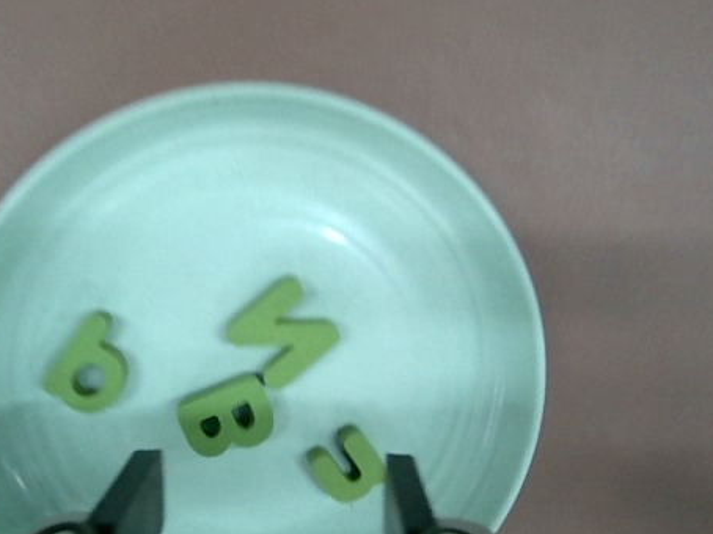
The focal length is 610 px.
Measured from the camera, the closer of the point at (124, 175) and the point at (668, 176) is the point at (124, 175).
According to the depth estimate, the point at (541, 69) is 23 centimeters from the camera.
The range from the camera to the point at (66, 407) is 20 centimeters.
